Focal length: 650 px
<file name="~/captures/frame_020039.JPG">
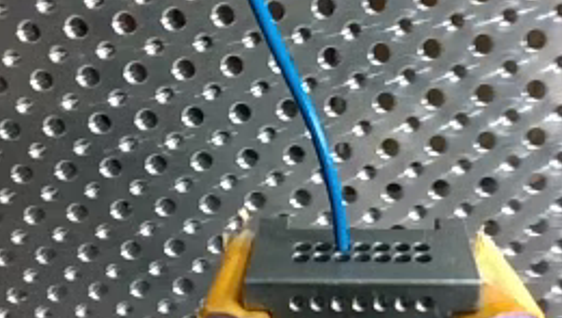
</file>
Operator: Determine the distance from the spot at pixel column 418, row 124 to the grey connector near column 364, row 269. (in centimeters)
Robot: They're about 15.8 centimeters apart.
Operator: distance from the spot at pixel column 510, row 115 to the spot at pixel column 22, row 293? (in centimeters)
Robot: Roughly 24.0 centimeters.
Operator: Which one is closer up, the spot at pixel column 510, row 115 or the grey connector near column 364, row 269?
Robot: The grey connector near column 364, row 269, it seems.
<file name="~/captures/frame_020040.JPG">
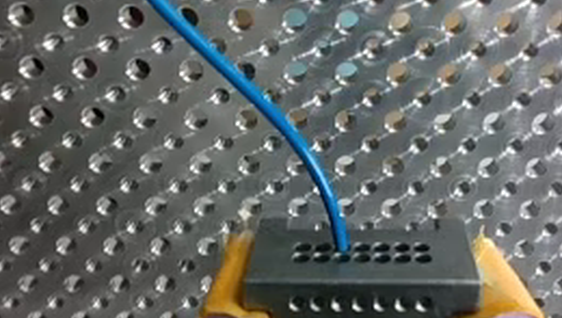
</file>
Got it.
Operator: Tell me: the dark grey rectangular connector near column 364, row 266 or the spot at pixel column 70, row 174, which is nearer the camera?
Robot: Going with the dark grey rectangular connector near column 364, row 266.
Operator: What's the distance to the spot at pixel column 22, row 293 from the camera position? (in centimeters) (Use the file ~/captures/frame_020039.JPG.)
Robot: Approximately 32.6 centimeters.
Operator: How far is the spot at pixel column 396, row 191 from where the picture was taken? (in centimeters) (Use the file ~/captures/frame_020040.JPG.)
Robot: Around 27.5 centimeters.
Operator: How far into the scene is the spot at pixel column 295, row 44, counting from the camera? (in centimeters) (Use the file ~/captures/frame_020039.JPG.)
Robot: I'd estimate 26.1 centimeters.
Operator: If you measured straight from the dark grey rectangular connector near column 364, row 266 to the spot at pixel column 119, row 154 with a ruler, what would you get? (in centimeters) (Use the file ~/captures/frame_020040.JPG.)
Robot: About 17.7 centimeters apart.
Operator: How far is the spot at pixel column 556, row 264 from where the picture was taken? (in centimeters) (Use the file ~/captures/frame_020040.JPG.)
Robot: The spot at pixel column 556, row 264 sits about 28.5 centimeters away.
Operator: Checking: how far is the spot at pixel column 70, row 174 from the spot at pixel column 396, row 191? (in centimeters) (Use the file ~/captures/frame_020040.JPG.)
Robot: It's about 13.7 centimeters.
